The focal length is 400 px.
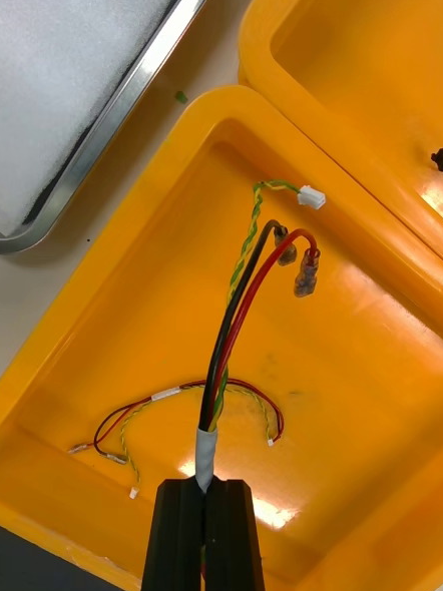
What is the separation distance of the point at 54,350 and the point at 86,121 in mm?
139

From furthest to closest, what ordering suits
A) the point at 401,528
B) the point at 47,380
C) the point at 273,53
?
the point at 401,528 > the point at 47,380 > the point at 273,53

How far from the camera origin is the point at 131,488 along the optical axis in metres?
0.324

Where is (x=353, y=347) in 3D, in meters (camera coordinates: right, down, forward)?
(0.099, 0.039, 0.301)

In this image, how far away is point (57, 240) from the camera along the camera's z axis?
0.872ft

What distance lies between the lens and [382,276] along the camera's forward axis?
0.280 meters

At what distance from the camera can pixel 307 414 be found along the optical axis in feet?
1.032

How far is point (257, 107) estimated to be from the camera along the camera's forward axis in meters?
0.188

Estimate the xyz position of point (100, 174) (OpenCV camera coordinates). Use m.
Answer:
(-0.079, -0.079, 0.256)

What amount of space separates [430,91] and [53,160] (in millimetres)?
240

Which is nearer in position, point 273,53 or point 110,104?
point 273,53

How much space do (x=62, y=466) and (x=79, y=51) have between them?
0.950ft

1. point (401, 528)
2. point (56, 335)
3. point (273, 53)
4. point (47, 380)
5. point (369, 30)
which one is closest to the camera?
point (273, 53)

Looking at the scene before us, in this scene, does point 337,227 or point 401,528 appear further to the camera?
point 401,528

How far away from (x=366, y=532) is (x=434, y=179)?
29.3 centimetres

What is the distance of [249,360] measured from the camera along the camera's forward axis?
297 millimetres

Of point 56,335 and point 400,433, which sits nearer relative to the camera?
point 56,335

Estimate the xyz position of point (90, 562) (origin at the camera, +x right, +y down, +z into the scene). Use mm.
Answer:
(-90, 185, 265)

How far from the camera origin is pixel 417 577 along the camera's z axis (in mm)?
289

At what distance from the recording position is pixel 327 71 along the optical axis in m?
0.245

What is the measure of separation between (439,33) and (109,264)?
0.791 feet

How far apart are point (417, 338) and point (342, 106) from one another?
175 mm

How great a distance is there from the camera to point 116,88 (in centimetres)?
23.2
